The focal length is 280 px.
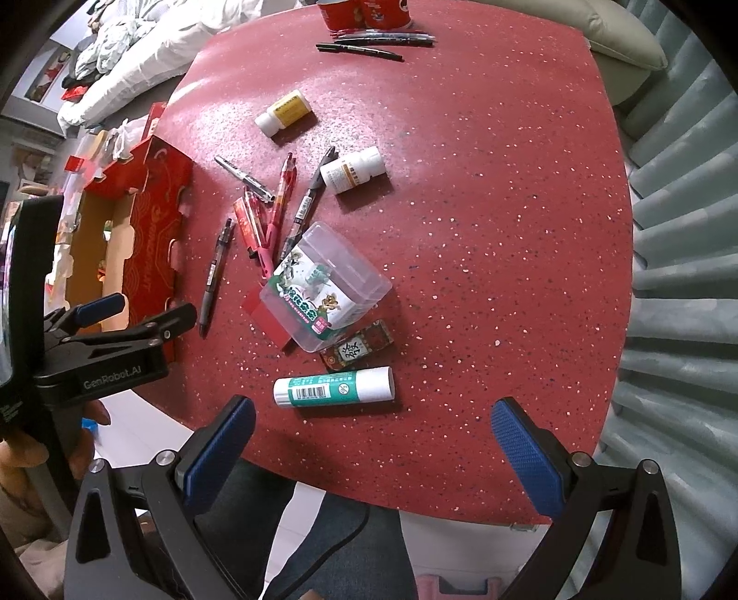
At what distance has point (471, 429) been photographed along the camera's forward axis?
0.282 meters

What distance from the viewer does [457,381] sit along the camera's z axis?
0.285 meters

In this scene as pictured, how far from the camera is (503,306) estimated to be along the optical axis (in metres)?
0.275

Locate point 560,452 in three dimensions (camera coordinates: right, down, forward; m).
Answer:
(0.060, 0.043, 0.068)

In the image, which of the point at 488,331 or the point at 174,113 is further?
the point at 174,113

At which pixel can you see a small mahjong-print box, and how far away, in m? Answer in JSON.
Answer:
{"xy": [358, 346], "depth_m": 0.293}

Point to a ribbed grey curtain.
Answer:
[682, 277]

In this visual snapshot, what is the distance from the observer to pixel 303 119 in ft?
1.013

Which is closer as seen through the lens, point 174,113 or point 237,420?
point 237,420

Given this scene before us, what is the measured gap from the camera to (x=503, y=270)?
0.274m

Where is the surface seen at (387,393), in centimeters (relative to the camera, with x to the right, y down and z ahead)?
(1.5, 7.4, 26.5)

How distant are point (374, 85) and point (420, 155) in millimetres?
137

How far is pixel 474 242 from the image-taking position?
278mm

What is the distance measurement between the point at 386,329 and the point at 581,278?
23.2 cm

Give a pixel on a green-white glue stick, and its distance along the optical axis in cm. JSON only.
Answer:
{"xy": [334, 385], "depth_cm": 27.5}

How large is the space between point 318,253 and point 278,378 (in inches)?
6.58

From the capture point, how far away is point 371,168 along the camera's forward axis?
26.7 cm

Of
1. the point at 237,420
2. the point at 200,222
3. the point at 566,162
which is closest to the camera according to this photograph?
the point at 237,420

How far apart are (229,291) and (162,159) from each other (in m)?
0.231

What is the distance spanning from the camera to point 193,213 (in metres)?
0.341
